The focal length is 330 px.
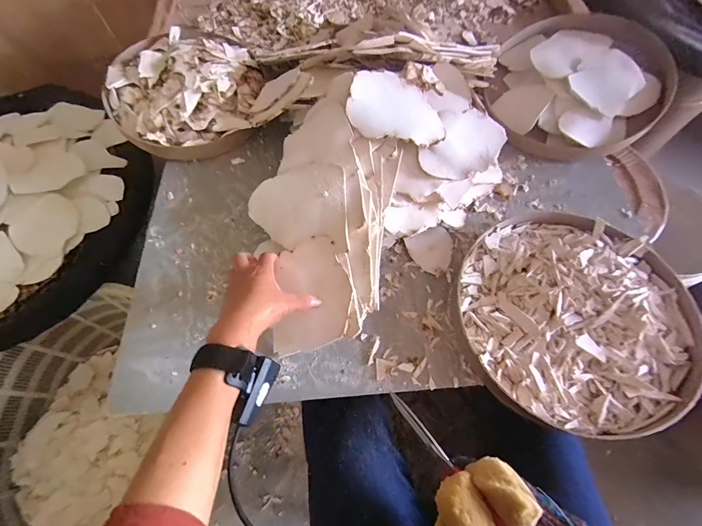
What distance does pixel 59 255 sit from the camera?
2.762ft

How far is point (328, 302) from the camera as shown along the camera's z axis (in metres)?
0.440

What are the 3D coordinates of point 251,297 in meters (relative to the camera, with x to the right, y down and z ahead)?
(-0.108, 0.037, 0.358)

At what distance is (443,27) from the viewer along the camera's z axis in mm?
724

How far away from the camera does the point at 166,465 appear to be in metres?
0.245

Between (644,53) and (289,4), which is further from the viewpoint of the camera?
(289,4)

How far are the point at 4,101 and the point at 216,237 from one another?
3.817ft

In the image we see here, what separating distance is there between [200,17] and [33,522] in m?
1.216

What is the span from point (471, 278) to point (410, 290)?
0.301 ft

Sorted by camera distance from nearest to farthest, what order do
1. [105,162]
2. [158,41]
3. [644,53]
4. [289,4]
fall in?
1. [644,53]
2. [158,41]
3. [289,4]
4. [105,162]

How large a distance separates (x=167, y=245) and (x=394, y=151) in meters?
0.401

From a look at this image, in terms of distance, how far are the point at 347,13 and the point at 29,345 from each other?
1.123m

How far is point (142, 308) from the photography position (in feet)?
1.658

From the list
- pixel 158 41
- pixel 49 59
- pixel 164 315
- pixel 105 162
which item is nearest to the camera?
pixel 164 315

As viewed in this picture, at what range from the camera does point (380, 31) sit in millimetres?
657

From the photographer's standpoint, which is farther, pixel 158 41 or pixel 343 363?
pixel 158 41

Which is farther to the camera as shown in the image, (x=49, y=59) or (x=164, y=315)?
(x=49, y=59)

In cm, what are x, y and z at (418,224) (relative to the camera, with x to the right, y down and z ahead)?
(10.2, -5.8, 48.8)

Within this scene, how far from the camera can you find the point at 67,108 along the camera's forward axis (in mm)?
1038

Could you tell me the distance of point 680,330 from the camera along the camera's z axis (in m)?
0.422

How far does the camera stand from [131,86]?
611 mm

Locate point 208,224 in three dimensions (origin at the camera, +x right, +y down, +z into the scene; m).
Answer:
(-0.247, -0.067, 0.570)

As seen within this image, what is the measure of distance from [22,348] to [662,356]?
126.2 cm
